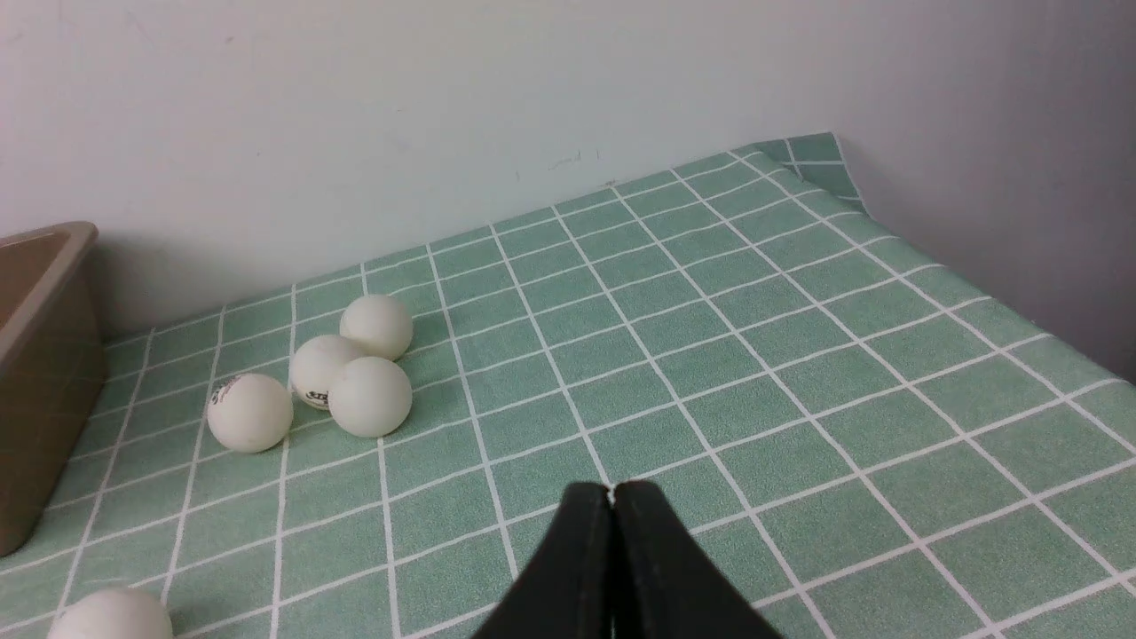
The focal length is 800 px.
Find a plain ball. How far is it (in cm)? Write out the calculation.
Location: (325, 353)
Endpoints: (300, 397), (341, 336)
Span in the image = sqrt((341 - 300)**2 + (397 - 336)**2) = 73 px
True span ~ 3.7 cm
Depth = focal length * true span / span in the image = 800 * 3.7 / 73 = 40.5 cm
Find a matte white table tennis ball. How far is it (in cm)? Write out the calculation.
Location: (250, 402)
Endpoints: (250, 374), (250, 452)
Span in the image = 452 - 374 = 78 px
True span ~ 3.9 cm
Depth = focal length * true span / span in the image = 800 * 3.9 / 78 = 40.0 cm
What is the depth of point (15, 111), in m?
0.48
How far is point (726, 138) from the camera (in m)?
0.63
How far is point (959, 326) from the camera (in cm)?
39.1
